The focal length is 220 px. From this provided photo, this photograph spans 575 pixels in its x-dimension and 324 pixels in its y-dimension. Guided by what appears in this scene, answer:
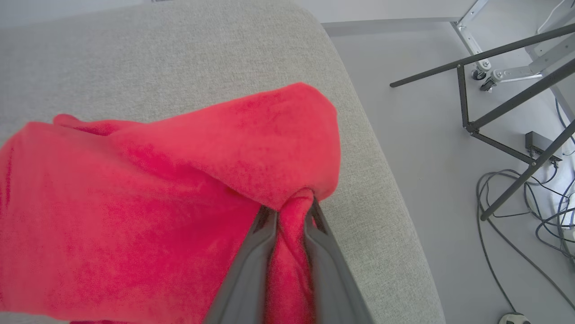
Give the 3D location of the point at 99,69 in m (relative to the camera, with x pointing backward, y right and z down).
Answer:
(-0.218, -0.188, -0.093)

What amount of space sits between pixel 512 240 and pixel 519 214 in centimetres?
10.5

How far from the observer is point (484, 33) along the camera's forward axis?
3.598 feet

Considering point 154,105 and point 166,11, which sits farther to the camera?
point 166,11

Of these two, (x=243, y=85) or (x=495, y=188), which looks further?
(x=495, y=188)

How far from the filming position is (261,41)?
0.897 ft

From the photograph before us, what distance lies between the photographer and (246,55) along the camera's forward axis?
258 mm

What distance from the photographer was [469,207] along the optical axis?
0.801m

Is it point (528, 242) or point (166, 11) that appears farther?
point (528, 242)

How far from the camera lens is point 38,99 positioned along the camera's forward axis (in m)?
0.195

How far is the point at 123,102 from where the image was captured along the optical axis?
20.6 cm

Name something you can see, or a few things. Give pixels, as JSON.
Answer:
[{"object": "pale grey floor", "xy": [426, 135]}]

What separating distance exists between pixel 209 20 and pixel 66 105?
7.11 inches

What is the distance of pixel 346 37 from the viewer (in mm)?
894

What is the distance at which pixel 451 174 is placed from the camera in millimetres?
810

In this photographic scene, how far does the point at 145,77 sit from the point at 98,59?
0.056 metres

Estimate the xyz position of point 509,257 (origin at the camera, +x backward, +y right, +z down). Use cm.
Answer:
(-78.5, 82.2, 35.4)

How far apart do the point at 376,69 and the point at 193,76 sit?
832mm
